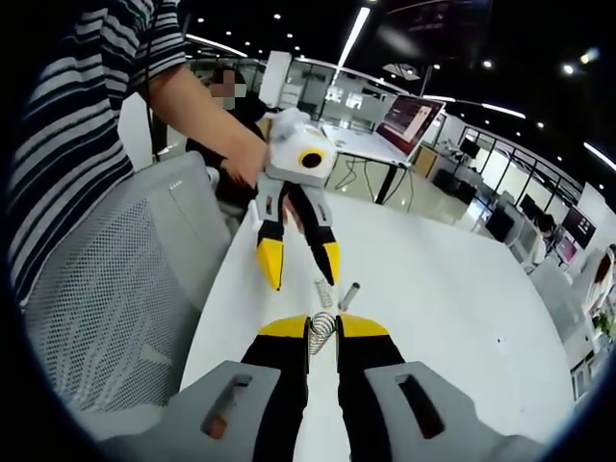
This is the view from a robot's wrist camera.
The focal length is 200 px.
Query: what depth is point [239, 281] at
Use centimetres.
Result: Around 29 cm.
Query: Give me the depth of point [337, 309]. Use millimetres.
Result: Around 293 mm.
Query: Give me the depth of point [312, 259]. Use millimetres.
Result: Around 367 mm.
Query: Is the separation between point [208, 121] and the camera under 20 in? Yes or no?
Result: Yes.
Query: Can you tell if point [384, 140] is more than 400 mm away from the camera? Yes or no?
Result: Yes.
